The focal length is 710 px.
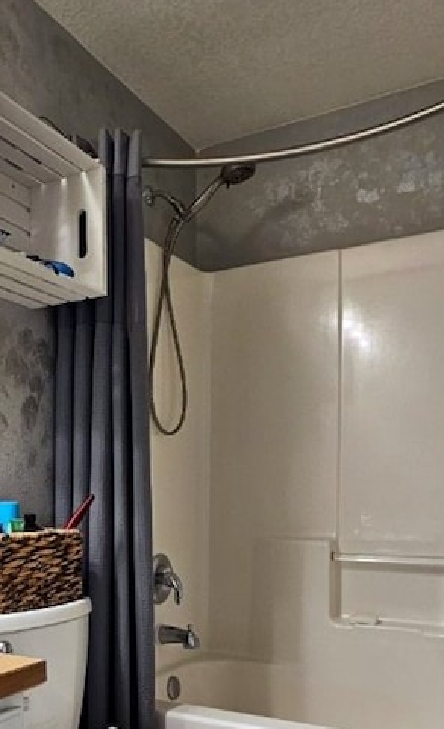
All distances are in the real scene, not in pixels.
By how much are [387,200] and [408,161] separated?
0.13 m

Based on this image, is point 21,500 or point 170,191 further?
point 170,191

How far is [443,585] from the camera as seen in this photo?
7.33 ft

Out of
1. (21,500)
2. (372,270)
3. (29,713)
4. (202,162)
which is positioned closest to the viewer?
(29,713)

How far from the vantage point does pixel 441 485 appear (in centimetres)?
231

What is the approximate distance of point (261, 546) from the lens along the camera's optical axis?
250 centimetres

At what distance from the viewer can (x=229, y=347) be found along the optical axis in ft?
8.88

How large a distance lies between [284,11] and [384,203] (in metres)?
0.69

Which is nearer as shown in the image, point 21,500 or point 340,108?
point 21,500

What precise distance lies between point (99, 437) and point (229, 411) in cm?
92

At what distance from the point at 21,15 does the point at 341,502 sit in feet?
5.55

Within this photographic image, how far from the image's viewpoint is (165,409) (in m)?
2.45

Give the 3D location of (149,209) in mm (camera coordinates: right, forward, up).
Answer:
(-255, 2524, 489)

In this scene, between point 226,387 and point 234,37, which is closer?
point 234,37

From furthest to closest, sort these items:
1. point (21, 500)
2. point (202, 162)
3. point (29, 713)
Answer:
point (202, 162)
point (21, 500)
point (29, 713)

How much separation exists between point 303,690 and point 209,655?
0.35 metres

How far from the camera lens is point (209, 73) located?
2444mm

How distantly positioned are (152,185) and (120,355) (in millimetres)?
895

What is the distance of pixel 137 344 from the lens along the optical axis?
1884 millimetres

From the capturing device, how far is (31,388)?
1.86 metres

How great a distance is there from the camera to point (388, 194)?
8.55 ft

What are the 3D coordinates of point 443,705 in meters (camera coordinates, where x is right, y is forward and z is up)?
(0.69, 2.11, -1.06)

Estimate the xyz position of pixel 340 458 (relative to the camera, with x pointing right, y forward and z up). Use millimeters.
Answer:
(397, 2461, -336)
